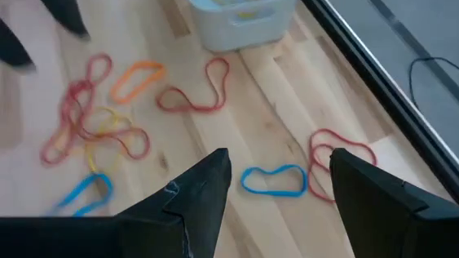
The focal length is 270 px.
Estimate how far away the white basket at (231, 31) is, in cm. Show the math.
Actual size ≈ 12.7 cm
Opposite edges: (191, 11), (293, 11)
Size in pixels = 293 - 191 = 102 px
Depth = focal length * actual size / size in pixels = 270 * 12.7 / 102 = 33.6 cm
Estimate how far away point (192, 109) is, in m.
0.324
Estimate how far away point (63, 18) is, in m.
0.123
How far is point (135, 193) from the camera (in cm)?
27.5
